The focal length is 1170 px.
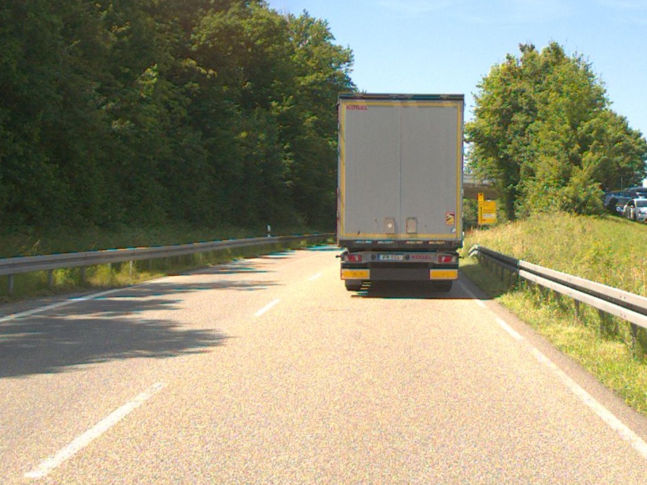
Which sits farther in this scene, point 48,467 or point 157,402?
point 157,402

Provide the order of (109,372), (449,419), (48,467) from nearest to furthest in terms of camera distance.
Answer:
(48,467) < (449,419) < (109,372)

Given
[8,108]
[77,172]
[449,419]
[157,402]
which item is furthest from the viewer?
[77,172]

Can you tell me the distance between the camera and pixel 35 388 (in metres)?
11.0

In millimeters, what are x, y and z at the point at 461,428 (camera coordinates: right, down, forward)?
(1033, 1323, 8755)

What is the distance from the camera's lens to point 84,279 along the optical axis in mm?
28613

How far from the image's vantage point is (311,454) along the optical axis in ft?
25.5

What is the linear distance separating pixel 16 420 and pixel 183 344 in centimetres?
554

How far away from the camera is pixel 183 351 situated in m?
14.0

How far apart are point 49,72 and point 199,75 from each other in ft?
94.2

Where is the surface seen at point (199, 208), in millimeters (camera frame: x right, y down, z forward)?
(-6511, -1701, 62680)

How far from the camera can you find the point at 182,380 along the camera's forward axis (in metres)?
11.4

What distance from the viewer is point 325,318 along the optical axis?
18756mm

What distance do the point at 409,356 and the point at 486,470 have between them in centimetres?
600

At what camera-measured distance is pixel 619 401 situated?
33.1 ft

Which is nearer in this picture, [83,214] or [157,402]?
[157,402]

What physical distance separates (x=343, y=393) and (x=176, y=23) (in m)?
56.5

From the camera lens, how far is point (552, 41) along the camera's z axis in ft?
253

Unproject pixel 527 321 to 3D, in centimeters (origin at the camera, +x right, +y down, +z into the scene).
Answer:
(316, 116, 1797)

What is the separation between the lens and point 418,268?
23891 millimetres

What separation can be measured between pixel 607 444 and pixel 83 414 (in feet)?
13.4

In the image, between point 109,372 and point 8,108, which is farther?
point 8,108

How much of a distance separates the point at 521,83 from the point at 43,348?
64621 millimetres
